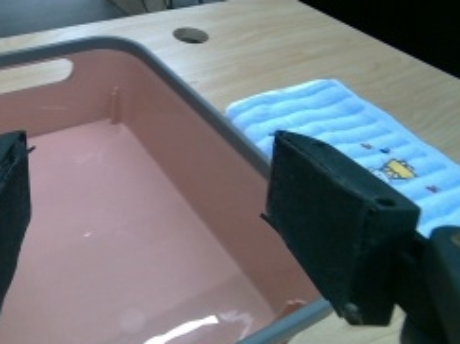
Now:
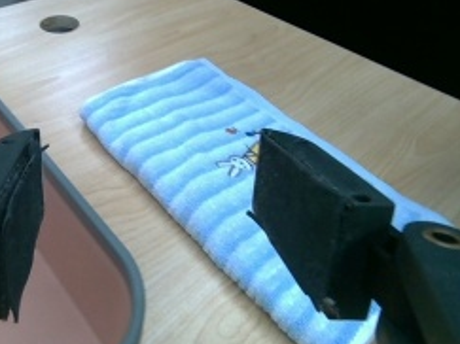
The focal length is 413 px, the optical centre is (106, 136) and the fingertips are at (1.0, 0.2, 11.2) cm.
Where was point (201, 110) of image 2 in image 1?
[336, 125]
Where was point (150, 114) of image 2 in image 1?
[289, 122]
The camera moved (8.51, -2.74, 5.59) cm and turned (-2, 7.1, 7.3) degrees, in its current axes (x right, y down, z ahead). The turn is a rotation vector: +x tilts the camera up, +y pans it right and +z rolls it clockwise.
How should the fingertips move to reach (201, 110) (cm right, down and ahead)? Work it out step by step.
Same point in image 1: (336, 125)
Lens distortion: small
Without the rotation = (336, 125) rotated by (2, -7.1, -7.3) degrees = (270, 87)
Shift in x = 270 - 201 = 69 px
Pixels from centre = 270 - 106 = 164 px
Depth = (focal length × move right - pixels from centre × move ahead) / shift = (413 × 8.51 - 164 × 5.59) / 69 = (3514.63 - 916.76) / 69 = 2597.87 / 69 = 37.7 cm
Right of the camera = (x - centre x) × depth / focal length = (201 - 106) × 37.7 / 413 = 8.7 cm
Down from the camera = (y - centre y) × depth / focal length = (110 - 136) × 37.7 / 413 = -2.4 cm
Offset = (right, down, depth) - fingertips = (8.7, -2.4, 37.7) - (1.0, 0.2, 11.2) = (7.7, -2.6, 26.5) cm
If I closed now, would that point be between the fingertips? no
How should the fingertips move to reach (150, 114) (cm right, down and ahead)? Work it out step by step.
Same point in image 1: (289, 122)
Lens distortion: small
Without the rotation = (289, 122) rotated by (2, -7.1, -7.3) degrees = (227, 89)
Shift in x = 227 - 150 = 77 px
Pixels from centre = 227 - 106 = 121 px
Depth = (focal length × move right - pixels from centre × move ahead) / shift = (413 × 8.51 - 121 × 5.59) / 77 = (3514.63 - 676.39) / 77 = 2838.24 / 77 = 36.9 cm
Right of the camera = (x - centre x) × depth / focal length = (150 - 106) × 36.9 / 413 = 3.9 cm
Down from the camera = (y - centre y) × depth / focal length = (114 - 136) × 36.9 / 413 = -2.0 cm
Offset = (right, down, depth) - fingertips = (3.9, -2.0, 36.9) - (1.0, 0.2, 11.2) = (2.9, -2.2, 25.7) cm
If I closed now, would that point be between the fingertips? no
